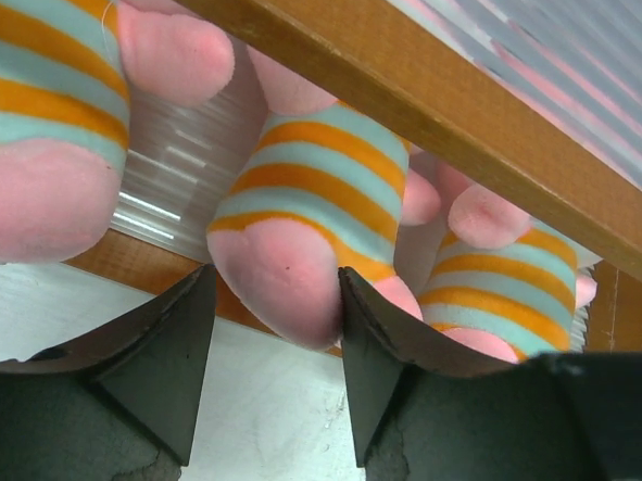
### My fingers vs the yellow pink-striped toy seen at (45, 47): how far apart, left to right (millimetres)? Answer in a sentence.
The TCP must translate sideways to align with the yellow pink-striped toy seen at (45, 47), by 62 millimetres to the left.

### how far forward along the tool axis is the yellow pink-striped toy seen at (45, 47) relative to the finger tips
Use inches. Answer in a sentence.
In the gripper's forward direction, the gap from the tips to the yellow pink-striped toy seen at (45, 47) measures 1.0 inches.

